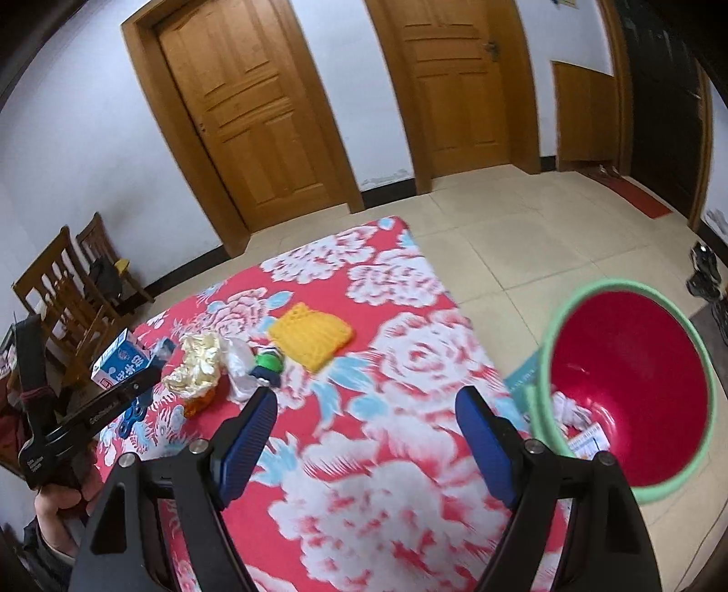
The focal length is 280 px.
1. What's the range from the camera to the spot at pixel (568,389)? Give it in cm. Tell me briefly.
It's 37 centimeters away.
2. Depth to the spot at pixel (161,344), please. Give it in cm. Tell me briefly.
It's roughly 22 centimeters from the lens.
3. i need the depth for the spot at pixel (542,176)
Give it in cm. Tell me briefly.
About 152 centimeters from the camera.
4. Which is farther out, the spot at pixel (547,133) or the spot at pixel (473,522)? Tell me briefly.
I'd go with the spot at pixel (547,133).
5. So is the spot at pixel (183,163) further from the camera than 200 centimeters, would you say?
Nope.
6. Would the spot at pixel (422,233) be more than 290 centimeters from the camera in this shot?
Nope.
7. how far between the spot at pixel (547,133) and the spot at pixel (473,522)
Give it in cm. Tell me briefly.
My estimate is 223 centimeters.
